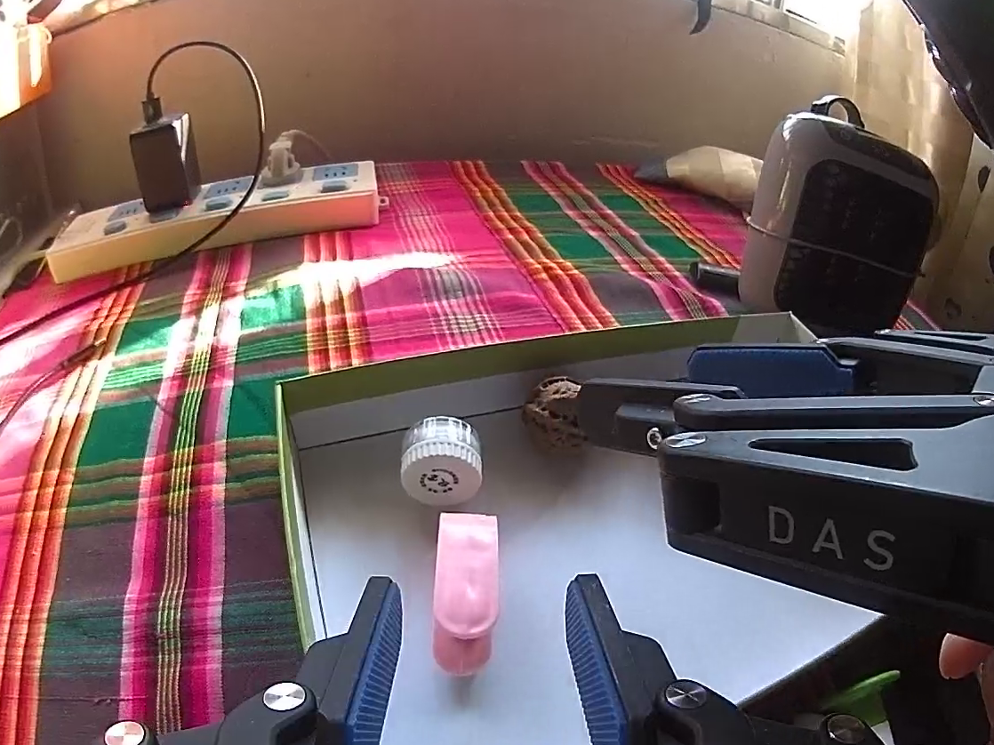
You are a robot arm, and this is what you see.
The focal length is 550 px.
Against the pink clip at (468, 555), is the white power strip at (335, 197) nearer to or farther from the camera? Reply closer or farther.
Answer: Farther
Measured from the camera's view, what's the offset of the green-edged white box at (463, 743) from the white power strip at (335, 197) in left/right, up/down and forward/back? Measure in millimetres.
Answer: 91 millimeters right; 249 millimeters down; 188 millimeters back
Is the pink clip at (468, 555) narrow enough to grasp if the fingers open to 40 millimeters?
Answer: Yes
